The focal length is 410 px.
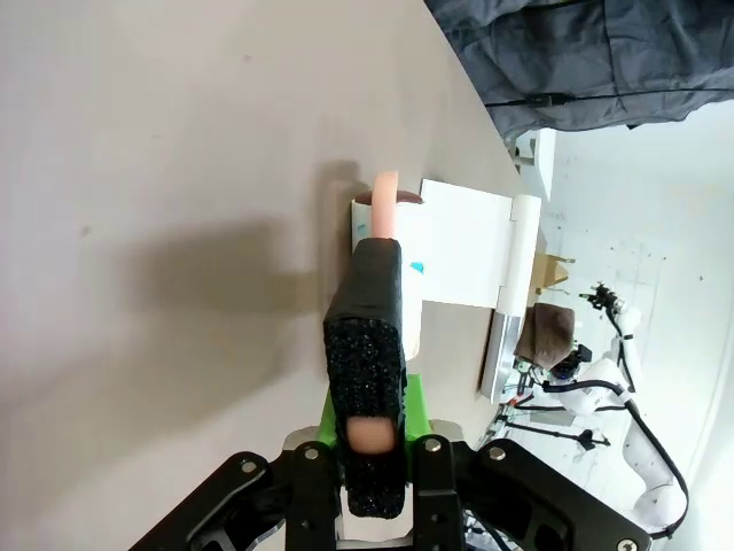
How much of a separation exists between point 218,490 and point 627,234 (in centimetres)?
401.0

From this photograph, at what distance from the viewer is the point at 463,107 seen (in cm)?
41.3

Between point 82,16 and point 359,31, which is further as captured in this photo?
point 359,31

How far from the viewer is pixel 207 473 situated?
175 millimetres

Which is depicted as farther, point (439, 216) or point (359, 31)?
point (439, 216)

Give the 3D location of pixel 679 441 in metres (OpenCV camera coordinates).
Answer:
(2.833, 1.342, 2.955)

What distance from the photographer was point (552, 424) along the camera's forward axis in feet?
8.75

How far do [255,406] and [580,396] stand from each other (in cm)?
104.7

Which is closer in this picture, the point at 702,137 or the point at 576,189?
the point at 702,137

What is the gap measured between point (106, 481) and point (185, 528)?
84 mm

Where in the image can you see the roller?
(387, 201)

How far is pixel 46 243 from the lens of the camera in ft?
0.32

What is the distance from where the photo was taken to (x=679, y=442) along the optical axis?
2.96m

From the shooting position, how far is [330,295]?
9.71 inches

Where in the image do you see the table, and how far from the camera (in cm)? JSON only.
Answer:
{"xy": [173, 172], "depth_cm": 13.5}

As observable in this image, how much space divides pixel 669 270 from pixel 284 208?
396.8cm

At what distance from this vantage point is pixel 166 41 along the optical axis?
11.5 centimetres

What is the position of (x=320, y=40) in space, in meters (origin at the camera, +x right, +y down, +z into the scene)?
(-0.029, -0.135, 0.189)

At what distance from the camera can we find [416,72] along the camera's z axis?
0.30 meters
